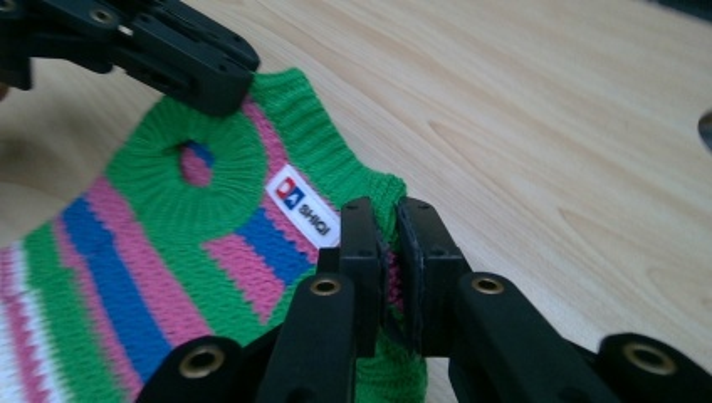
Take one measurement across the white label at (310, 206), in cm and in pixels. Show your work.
Physical size ≈ 1.5 cm
Edges: (292, 223), (320, 197)
Apparent size = √((320 - 292)² + (223 - 197)²) = 38 px
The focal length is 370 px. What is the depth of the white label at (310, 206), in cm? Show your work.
Distance from the camera = focal length × physical size / apparent size = 370 × 1.5 / 38 = 14.6 cm
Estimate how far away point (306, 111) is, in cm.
15.5
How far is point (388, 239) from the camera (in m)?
0.105
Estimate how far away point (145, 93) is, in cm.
21.3
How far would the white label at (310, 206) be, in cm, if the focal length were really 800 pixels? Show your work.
Distance from the camera = focal length × physical size / apparent size = 800 × 1.5 / 38 = 31.6 cm
